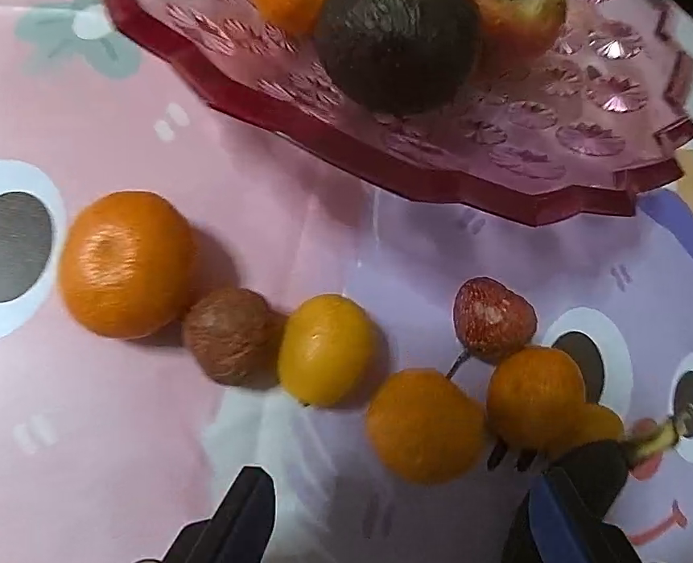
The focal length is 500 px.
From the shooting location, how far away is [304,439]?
0.168 metres

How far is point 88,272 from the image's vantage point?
0.131 metres

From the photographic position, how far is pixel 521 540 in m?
0.163

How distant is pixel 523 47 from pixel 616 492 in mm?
185

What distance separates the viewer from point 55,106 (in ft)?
0.543

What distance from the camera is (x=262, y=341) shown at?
0.483 feet

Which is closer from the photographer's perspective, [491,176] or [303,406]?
[491,176]

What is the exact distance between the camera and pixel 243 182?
182 mm

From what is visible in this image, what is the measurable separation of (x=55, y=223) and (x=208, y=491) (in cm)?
11.0

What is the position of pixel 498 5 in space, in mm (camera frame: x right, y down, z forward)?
(58, -116, 175)

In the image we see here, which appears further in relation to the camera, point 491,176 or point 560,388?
point 560,388

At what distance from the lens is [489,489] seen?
0.605 feet

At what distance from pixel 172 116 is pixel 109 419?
0.114 meters

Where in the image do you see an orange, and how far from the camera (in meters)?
[424, 427], 0.146 meters

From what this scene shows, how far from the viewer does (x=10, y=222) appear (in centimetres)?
15.3

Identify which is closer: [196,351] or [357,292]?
[196,351]

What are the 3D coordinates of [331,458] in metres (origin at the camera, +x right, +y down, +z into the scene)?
(-0.006, 0.063, 0.169)

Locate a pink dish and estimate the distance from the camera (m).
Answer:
(601,145), 0.178 m

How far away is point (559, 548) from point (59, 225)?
0.597ft
